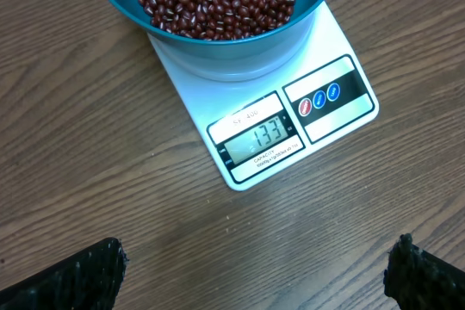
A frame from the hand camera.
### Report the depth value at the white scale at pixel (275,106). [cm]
about 23.7cm

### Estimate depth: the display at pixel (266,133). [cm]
about 23.7cm

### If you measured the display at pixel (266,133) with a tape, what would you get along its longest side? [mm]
about 52mm

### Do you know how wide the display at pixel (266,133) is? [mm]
about 20mm

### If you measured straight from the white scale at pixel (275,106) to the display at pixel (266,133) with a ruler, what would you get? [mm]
about 25mm

